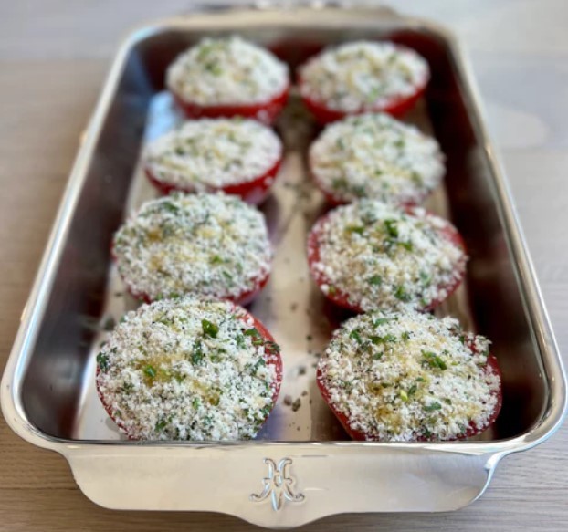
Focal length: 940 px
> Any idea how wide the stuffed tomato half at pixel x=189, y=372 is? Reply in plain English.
Somewhere near 0.075 m.
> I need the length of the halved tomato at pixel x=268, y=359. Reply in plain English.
Roughly 0.078 m at its longest.
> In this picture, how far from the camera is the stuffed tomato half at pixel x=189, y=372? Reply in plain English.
About 0.377 m.
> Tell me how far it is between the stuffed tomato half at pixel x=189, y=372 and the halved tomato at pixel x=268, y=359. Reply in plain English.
My estimate is 0.035 m.
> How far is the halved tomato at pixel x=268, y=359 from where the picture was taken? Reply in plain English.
Maybe 0.393 m.
